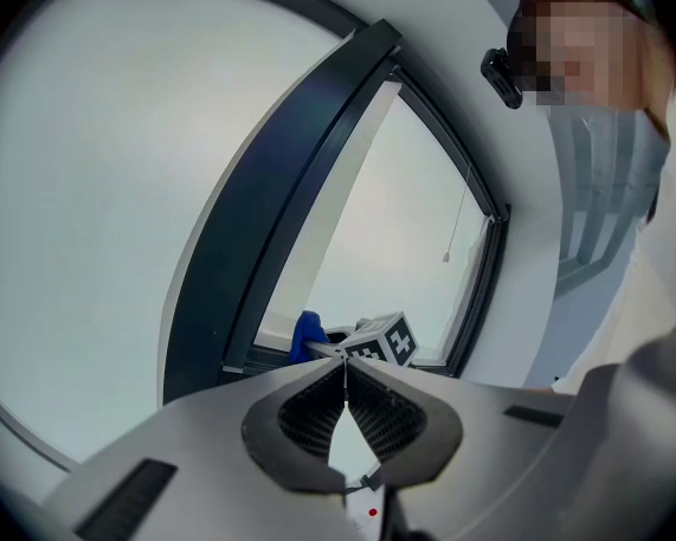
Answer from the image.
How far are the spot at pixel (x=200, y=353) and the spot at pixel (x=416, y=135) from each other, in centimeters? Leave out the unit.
70.5
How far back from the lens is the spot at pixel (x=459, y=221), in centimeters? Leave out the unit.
59.1
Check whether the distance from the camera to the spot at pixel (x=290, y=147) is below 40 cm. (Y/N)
Y
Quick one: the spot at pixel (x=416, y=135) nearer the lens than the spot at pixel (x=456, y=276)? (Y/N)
Y
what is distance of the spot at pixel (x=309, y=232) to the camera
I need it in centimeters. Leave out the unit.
34.8
